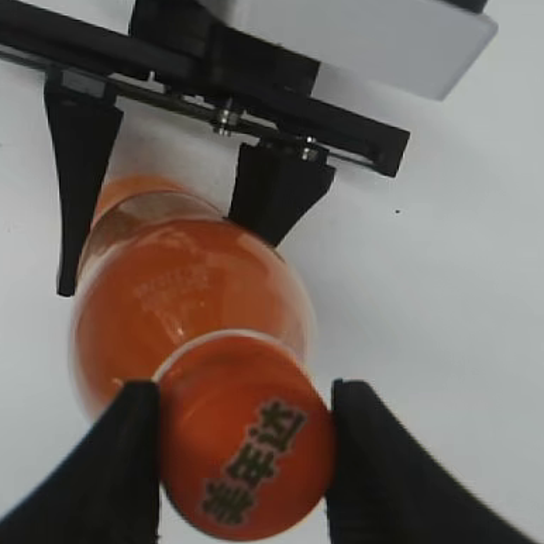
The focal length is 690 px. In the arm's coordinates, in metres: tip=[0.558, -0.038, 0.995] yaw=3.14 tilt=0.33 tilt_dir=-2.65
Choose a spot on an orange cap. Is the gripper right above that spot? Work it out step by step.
Orange cap: at (252, 468)
Going straight down, the gripper lands at: (247, 439)
Offset right in the image ≈ -0.005 m
Offset up in the image ≈ 0.004 m
Image right, in the arm's axes = (cos(yaw), sin(yaw)) = (cos(3.14), sin(3.14)) = (-1.000, 0.002)
Image up, in the arm's axes = (-sin(yaw), cos(yaw)) = (-0.002, -1.000)
Move = offset right × image right + offset up × image up = -0.005 × (-1.000, 0.002) + 0.004 × (-0.002, -1.000) = (0.005, -0.004) m
Target = tip + move = (0.558, -0.038) + (0.005, -0.004) = (0.563, -0.042) m
Distance to move = √(0.005² + (-0.004)²) = 0.006 m
Lined up (within 0.02 m)? 0.006 < 0.02, so yes
